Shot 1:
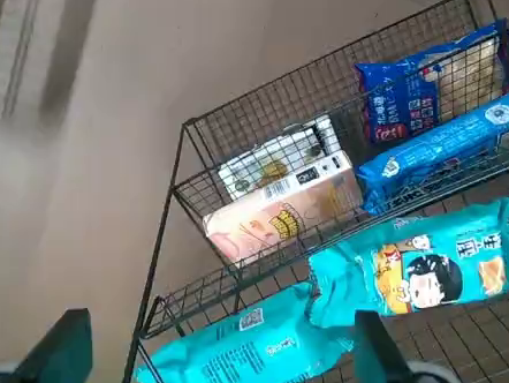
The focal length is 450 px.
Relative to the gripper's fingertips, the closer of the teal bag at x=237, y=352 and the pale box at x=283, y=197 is the teal bag.
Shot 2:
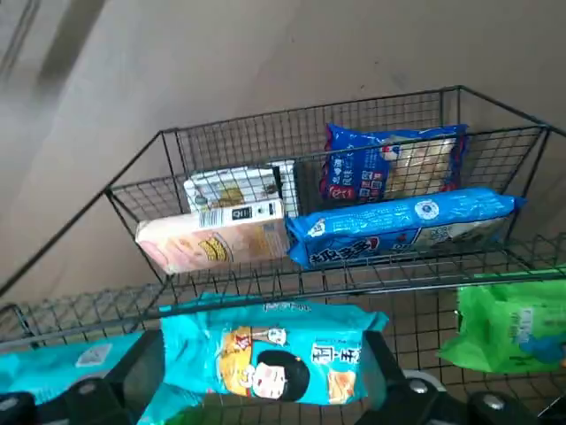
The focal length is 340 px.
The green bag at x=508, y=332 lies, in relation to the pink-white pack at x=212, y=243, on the right side of it in the image.
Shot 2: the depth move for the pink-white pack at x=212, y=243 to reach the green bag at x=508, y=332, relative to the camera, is closer
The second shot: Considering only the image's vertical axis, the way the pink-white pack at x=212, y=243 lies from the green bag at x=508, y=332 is up.
